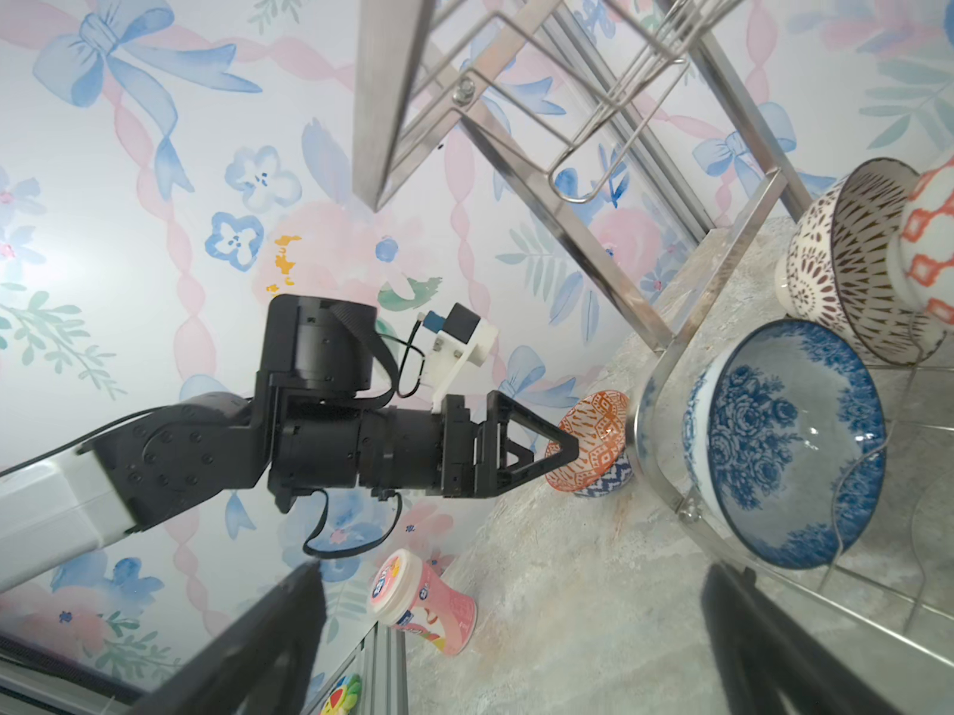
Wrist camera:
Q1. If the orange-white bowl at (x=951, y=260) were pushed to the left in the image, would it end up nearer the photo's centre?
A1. Yes.

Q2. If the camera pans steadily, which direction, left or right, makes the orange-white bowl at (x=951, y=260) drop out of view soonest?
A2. Left.

